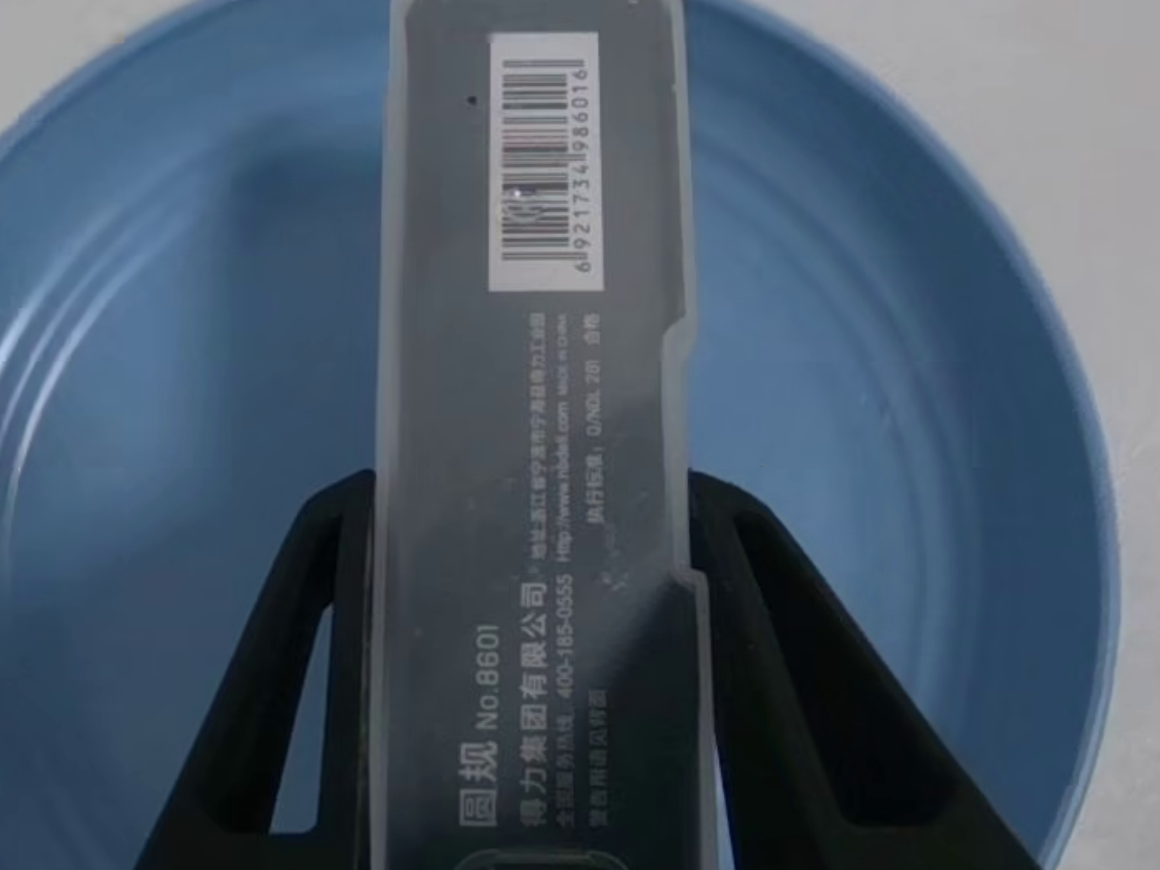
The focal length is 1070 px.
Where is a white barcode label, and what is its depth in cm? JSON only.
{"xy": [544, 161], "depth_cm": 11.6}
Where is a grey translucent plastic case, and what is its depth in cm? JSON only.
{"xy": [537, 486], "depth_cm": 11.1}
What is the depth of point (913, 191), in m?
0.171
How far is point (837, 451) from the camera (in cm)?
18.1
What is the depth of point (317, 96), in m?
0.191
